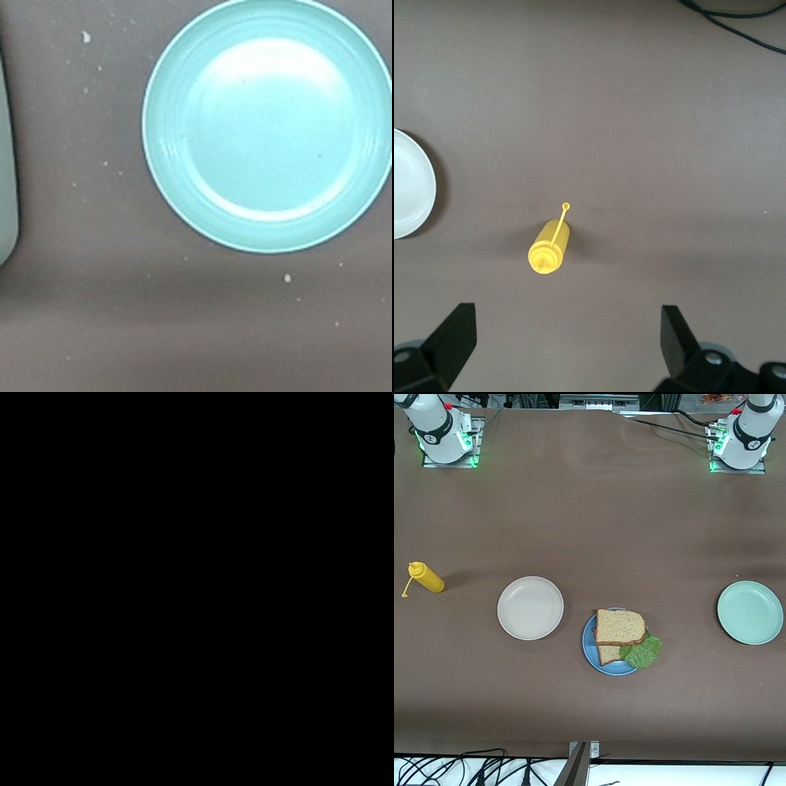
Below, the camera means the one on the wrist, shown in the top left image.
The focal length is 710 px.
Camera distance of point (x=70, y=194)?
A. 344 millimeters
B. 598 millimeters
B
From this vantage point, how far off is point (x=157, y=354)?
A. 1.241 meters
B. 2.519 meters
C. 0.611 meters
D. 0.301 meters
C
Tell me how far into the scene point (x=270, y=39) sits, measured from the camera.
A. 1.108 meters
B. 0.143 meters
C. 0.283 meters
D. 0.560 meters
D
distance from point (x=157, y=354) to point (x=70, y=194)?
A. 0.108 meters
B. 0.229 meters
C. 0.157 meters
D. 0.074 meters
C
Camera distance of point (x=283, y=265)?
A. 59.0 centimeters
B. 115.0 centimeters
A
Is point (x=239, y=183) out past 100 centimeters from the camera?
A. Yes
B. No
B
